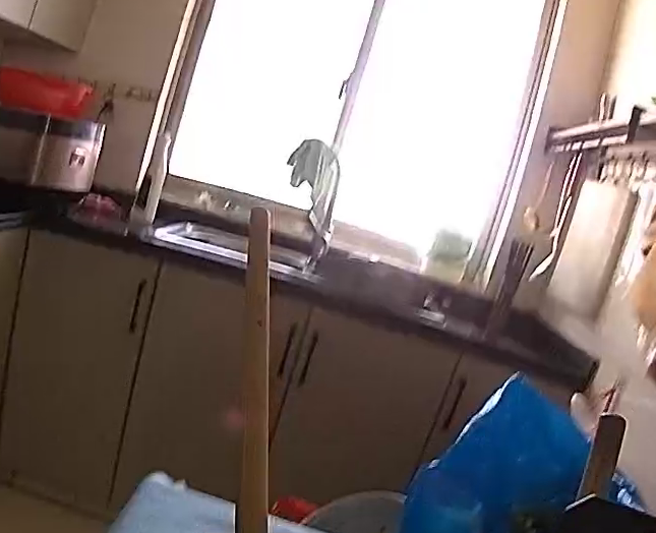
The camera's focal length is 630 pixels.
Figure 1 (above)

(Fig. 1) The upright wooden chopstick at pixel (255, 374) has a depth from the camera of 0.14 meters.
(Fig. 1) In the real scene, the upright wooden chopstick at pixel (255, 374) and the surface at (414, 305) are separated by 1.48 meters, point to point.
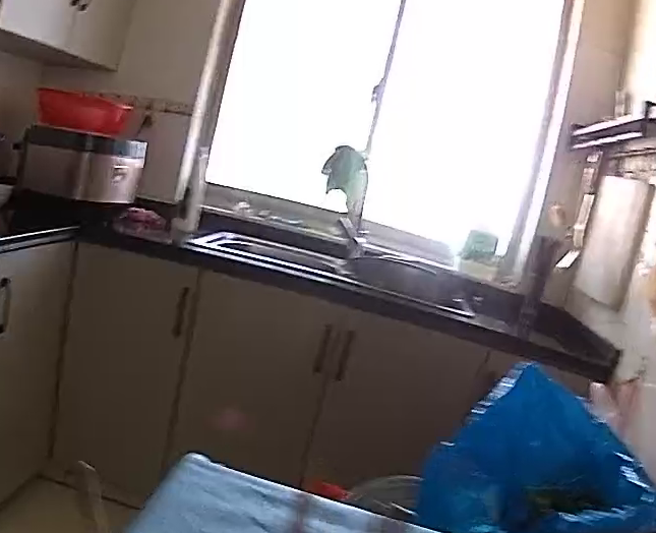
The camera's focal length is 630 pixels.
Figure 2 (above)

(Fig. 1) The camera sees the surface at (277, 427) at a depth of 1.47 meters.
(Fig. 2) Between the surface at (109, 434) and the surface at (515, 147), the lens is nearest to the surface at (109, 434).
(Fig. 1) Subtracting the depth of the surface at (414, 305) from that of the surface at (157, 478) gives -1.07 meters.
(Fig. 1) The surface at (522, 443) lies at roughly 0.80 meters from the camera.
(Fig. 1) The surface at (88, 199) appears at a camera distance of 1.70 meters.
